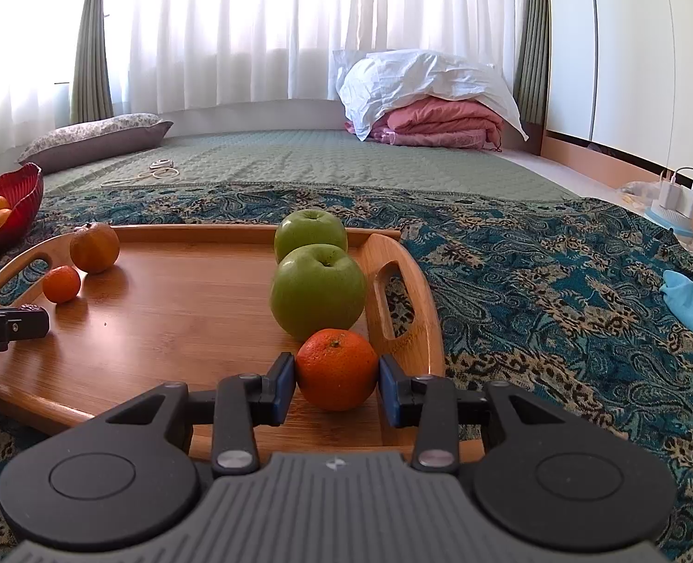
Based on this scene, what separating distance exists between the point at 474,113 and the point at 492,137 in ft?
0.504

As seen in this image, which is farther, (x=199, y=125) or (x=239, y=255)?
(x=199, y=125)

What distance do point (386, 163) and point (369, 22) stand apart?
981 millimetres

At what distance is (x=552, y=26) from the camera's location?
41.35 inches

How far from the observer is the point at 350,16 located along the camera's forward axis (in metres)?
1.232

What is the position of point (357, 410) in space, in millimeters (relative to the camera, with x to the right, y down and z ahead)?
(6, 65, 167)

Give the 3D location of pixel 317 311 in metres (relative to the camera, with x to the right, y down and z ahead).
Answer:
(-0.016, 0.016, 0.188)

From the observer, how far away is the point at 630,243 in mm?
432

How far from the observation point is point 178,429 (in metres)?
0.070

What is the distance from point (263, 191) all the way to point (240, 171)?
21.7 cm

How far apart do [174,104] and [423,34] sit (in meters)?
1.256

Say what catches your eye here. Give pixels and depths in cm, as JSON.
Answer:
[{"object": "small orange", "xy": [336, 368], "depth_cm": 12.9}]

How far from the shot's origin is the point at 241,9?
1177mm

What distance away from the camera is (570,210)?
1.864 ft

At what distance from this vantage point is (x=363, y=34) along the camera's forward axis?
50.78 inches

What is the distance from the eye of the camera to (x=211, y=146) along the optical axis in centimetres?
104.9

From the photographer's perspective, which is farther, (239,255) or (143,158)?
(143,158)
